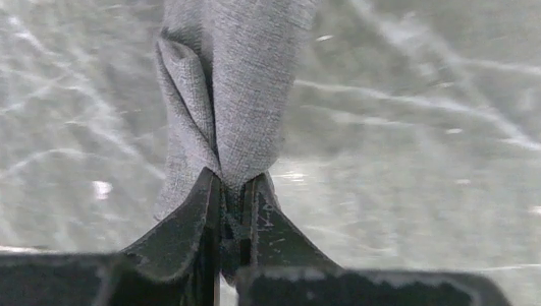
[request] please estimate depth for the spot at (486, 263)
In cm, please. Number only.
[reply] 20.2
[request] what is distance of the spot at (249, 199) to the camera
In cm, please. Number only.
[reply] 11.2
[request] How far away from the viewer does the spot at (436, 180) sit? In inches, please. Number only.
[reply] 7.7
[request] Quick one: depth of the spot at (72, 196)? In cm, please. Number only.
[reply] 26.4
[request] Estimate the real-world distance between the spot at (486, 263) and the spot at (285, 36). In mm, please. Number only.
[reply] 143
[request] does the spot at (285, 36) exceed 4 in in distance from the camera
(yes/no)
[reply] yes
